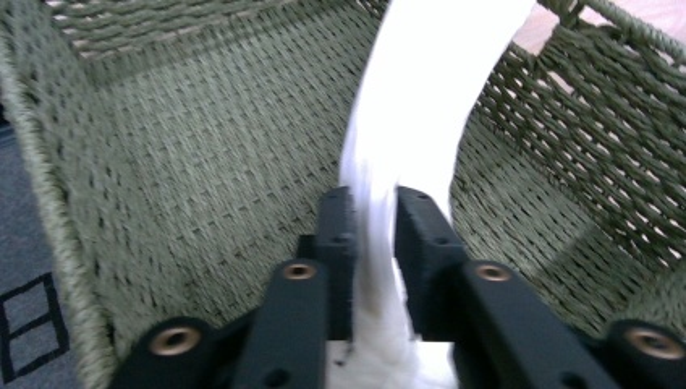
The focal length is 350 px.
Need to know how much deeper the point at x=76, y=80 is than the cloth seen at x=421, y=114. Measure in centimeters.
Roughly 7.7 centimeters.
